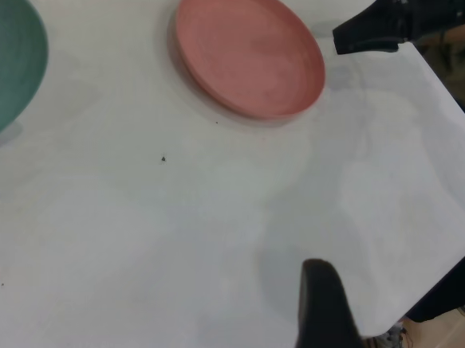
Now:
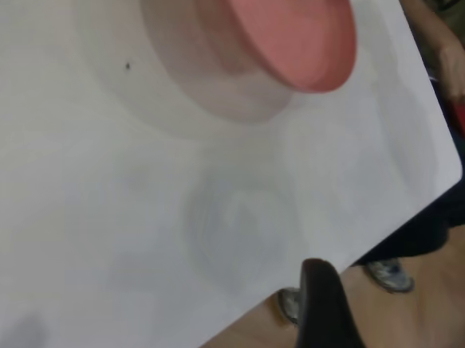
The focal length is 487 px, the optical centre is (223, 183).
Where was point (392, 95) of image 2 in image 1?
[427, 135]
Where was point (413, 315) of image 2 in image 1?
out of view
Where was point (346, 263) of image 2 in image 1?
[406, 306]
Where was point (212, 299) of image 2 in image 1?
out of view
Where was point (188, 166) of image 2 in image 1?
[232, 236]
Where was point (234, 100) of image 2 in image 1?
[267, 170]
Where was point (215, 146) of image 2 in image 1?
[255, 213]
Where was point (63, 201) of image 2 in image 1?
[126, 283]
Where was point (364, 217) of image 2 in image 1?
[421, 256]
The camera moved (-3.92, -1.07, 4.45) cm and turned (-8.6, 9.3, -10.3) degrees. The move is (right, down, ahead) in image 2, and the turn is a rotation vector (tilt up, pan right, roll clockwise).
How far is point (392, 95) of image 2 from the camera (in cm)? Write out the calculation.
In image 1: (427, 135)
Lens distortion: small
Corrected for the turn = (427, 135) rotated by (8.6, -9.3, 10.3) degrees = (354, 94)
Parallax in x = 354 − 392 = -38 px
Pixels from centre = 354 − 223 = 131 px
Depth = (focal length × move right − pixels from centre × move ahead) ÷ parallax = (487 × (-3.92) − 131 × 4.45) ÷ (-38) = (-1909.04 − 582.95) ÷ (-38) = -2491.99 ÷ (-38) = 65.6 cm
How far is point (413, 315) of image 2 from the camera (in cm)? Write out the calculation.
In image 1: out of view, so can't triangulate
Depth by eye ≈ 191.4 cm
